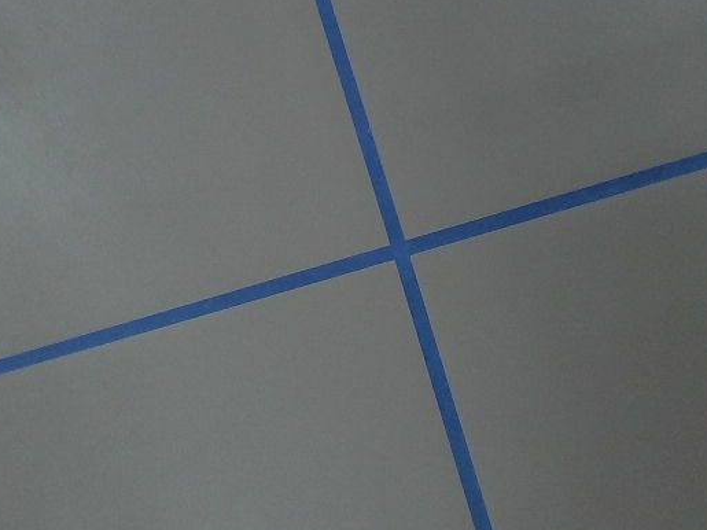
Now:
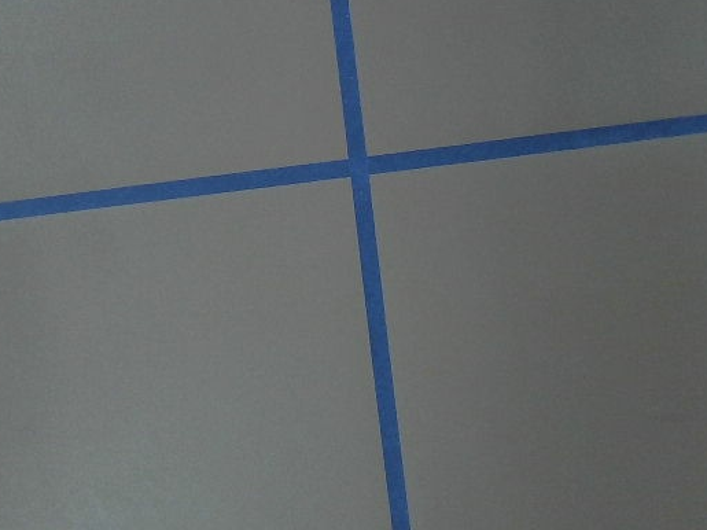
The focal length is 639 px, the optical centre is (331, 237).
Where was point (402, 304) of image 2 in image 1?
[459, 365]
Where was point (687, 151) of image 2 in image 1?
[686, 192]
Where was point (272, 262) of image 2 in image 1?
[337, 345]
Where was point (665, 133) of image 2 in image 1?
[664, 180]
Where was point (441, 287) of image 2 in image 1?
[491, 345]
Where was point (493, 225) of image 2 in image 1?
[528, 283]
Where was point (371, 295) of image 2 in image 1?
[430, 361]
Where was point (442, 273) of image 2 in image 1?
[490, 332]
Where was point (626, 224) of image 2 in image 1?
[646, 264]
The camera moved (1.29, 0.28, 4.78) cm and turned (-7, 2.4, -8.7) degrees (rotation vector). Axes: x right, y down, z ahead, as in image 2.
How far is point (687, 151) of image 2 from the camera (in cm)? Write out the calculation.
Match in image 1: (686, 192)
Lens distortion: small
Without the rotation = (686, 192) rotated by (7, -2.4, 8.7) degrees = (664, 167)
Shift in x = 664 − 687 = -23 px
Pixels from centre = 664 − 331 = 333 px
Depth = (focal length × move right − pixels from centre × move ahead) / shift = (639 × 1.29 − 333 × 4.78) / (-23) = (824.31 − 1591.74) / (-23) = -767.43 / (-23) = 33.4 cm
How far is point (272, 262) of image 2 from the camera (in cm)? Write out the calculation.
Match in image 1: (337, 345)
Lens distortion: small
Without the rotation = (337, 345) rotated by (7, -2.4, 8.7) degrees = (300, 264)
Shift in x = 300 − 272 = 28 px
Pixels from centre = 300 − 331 = -31 px
Depth = (focal length × move right − pixels from centre × move ahead) / shift = (639 × 1.29 − (-31) × 4.78) / 28 = (824.31 − (-148.18)) / 28 = 972.49 / 28 = 34.7 cm
